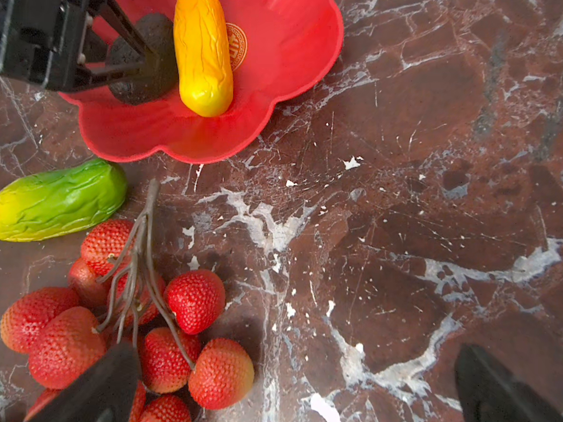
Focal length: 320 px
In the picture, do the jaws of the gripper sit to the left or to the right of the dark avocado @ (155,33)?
Right.
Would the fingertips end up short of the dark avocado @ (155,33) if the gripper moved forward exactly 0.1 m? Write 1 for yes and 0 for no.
1
